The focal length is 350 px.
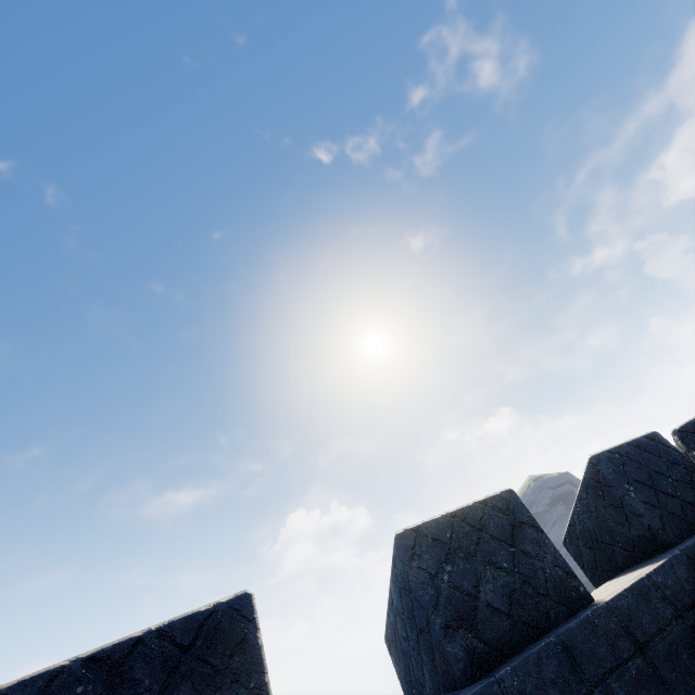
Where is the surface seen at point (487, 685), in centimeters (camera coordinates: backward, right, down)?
(-201, 81, 196)

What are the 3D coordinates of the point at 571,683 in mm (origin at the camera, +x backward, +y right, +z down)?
(-2094, 1351, 2025)

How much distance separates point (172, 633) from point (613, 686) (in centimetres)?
270

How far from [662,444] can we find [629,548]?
1428 millimetres

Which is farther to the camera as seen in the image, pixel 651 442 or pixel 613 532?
pixel 651 442

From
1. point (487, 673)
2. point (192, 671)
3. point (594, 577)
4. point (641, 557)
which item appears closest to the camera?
point (192, 671)

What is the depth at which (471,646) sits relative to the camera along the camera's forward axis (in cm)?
236

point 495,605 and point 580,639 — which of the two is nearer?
point 580,639

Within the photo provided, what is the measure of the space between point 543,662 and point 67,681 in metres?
2.74

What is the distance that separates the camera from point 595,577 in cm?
397

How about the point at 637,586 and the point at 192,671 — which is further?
the point at 637,586

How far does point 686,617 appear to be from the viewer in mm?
2514

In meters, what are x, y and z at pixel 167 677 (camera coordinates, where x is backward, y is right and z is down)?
(-1.96, -1.02, 1.86)

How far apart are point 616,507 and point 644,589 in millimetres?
1255

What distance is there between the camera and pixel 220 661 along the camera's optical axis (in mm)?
2051

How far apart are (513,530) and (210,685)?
2489mm

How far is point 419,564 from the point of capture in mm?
2686

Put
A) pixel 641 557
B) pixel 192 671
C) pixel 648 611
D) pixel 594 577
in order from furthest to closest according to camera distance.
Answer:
pixel 594 577, pixel 641 557, pixel 648 611, pixel 192 671

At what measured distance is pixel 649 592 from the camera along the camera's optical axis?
259 centimetres

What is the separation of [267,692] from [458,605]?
1.38 m

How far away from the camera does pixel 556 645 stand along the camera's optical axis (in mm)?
2223

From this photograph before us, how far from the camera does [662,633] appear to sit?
2400mm

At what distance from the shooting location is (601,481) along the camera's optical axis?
3.79 metres
